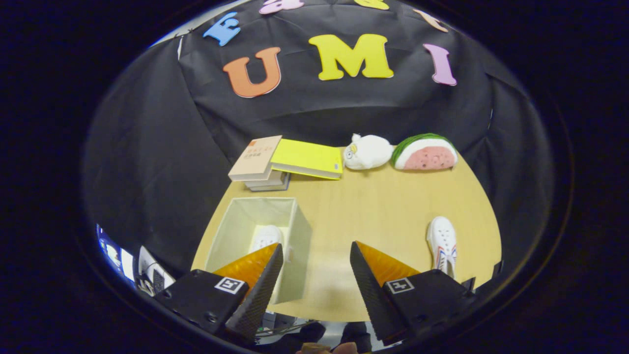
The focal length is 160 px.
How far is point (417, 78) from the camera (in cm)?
48.5
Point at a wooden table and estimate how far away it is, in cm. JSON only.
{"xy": [373, 206], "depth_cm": 47.8}
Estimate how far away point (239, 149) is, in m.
0.96
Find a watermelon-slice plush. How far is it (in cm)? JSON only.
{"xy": [425, 152], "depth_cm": 47.9}
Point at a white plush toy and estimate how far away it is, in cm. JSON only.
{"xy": [367, 152], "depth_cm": 54.5}
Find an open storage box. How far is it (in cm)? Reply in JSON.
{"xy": [300, 231], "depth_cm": 35.6}
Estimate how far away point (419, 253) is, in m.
0.32
